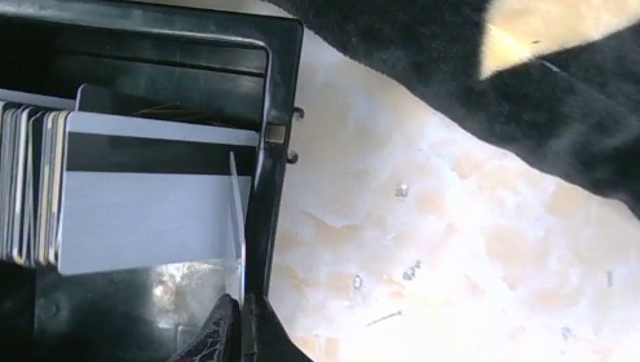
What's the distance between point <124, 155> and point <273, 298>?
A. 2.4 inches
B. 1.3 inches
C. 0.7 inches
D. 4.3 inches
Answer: D
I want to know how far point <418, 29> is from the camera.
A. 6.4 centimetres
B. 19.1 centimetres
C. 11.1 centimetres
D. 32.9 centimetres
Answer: B
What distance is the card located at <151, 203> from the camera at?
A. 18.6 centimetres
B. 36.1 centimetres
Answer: A
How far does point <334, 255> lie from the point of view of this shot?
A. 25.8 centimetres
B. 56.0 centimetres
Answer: A
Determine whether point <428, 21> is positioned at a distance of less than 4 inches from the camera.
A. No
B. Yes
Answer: A
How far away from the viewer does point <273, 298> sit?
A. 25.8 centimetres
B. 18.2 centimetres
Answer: A
